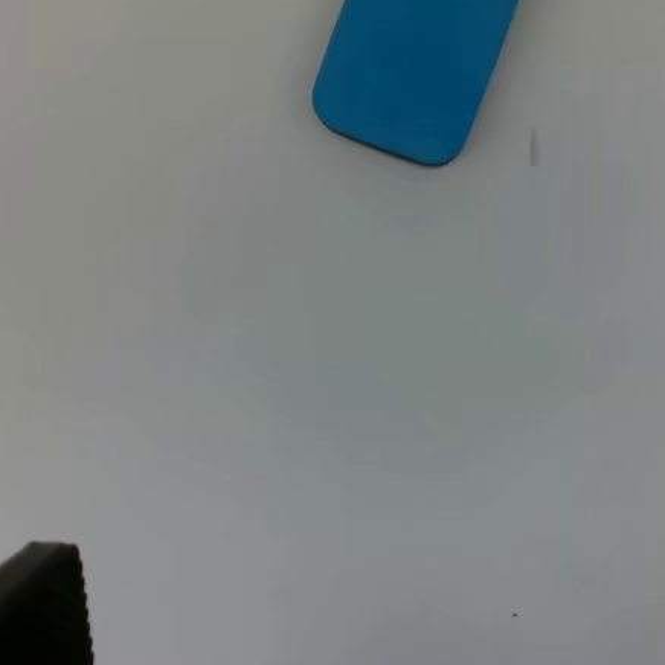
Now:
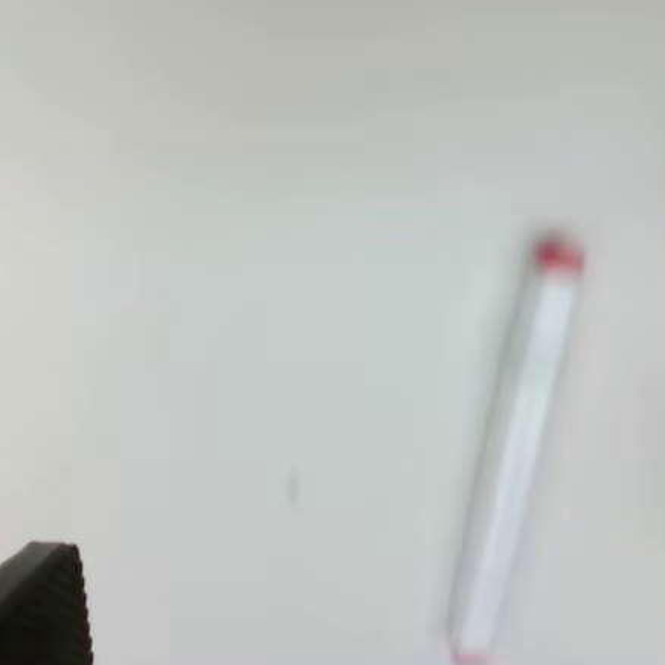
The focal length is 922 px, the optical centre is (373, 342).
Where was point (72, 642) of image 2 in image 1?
on the gripper
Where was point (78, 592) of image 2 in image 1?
on the gripper
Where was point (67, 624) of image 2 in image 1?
on the gripper
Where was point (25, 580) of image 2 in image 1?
on the gripper
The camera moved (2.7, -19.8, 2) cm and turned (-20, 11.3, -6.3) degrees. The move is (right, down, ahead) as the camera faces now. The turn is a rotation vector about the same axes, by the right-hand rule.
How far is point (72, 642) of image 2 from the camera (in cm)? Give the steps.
Match in image 1: it moves with the camera, so can't triangulate
Depth by eye ≈ 11.4 cm
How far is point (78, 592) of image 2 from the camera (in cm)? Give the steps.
Match in image 1: it moves with the camera, so can't triangulate
Depth by eye ≈ 11.6 cm
